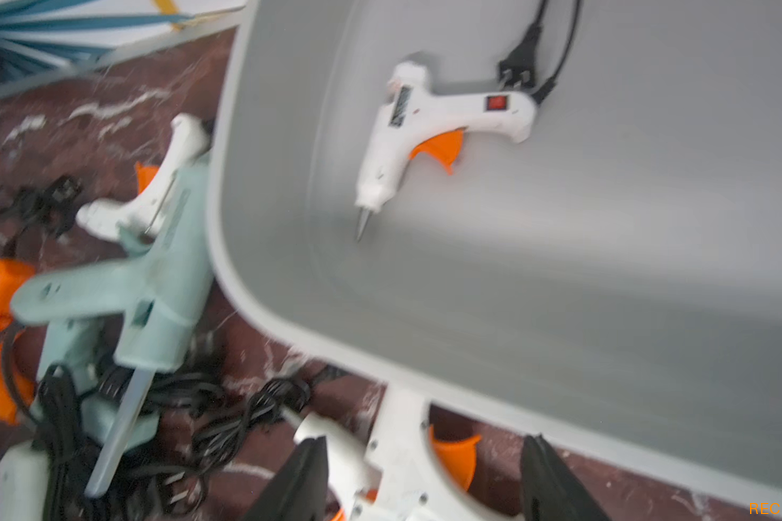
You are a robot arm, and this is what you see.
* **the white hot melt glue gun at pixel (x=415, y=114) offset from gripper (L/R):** Left: 0.005 meters
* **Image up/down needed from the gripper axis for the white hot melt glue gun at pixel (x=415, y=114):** Up
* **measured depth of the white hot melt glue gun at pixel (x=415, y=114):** 0.250 meters
